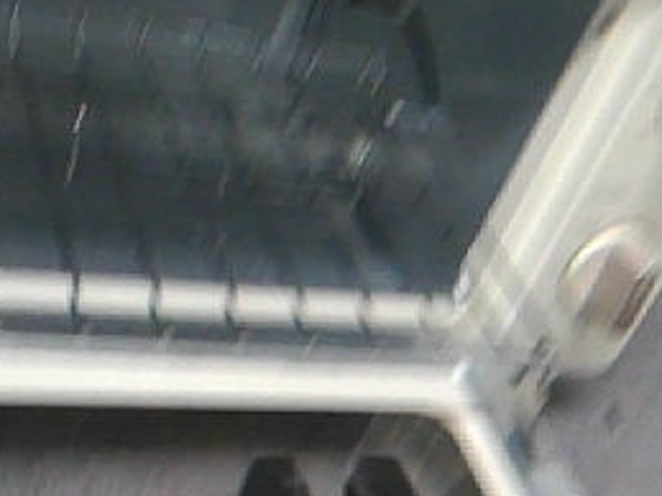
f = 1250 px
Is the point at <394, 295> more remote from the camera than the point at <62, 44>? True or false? False
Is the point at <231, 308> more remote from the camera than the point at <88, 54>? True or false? False
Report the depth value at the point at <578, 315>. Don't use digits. Forty-six centimetres
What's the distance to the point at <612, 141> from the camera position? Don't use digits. Forty-one centimetres
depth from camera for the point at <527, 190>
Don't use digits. Forty-four centimetres
